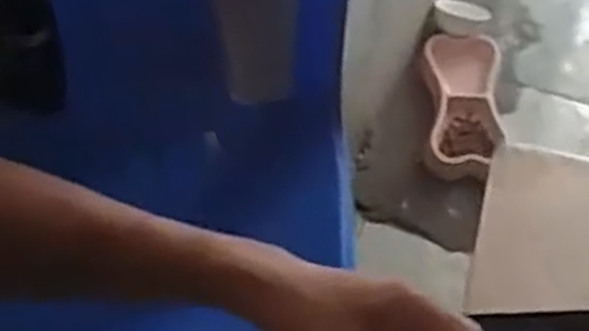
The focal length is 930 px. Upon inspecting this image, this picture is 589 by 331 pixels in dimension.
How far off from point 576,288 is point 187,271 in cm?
27.4

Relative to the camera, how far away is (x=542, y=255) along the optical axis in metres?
0.650

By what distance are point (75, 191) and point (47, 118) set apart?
1.213ft

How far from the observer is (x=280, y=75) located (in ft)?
2.751

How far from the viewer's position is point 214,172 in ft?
2.980

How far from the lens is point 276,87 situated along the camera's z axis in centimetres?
85.0

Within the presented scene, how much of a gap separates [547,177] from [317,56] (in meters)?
0.241

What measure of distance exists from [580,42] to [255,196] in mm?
827

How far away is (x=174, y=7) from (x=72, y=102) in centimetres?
15.2

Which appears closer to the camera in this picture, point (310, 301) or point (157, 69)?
point (310, 301)

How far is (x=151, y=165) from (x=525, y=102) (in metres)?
0.748

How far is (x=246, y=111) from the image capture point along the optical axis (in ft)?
2.868

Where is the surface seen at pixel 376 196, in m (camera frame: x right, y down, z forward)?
(0.119, 0.045, 1.351)

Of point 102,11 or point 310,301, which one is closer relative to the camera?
point 310,301

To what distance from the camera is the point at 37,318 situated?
2.356ft

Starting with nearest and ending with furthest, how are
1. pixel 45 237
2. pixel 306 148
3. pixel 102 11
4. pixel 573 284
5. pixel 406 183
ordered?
pixel 45 237
pixel 573 284
pixel 102 11
pixel 306 148
pixel 406 183

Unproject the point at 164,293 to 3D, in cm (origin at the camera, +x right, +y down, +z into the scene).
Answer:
(-7.5, 7.4, 53.7)

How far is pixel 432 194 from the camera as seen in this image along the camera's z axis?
132.6cm

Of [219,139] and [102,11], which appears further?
[219,139]

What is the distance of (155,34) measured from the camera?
0.802m

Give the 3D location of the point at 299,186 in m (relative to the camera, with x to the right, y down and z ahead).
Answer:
(0.004, 0.020, 0.898)

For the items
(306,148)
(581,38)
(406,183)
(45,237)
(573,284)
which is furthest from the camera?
(581,38)

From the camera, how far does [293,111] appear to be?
866mm
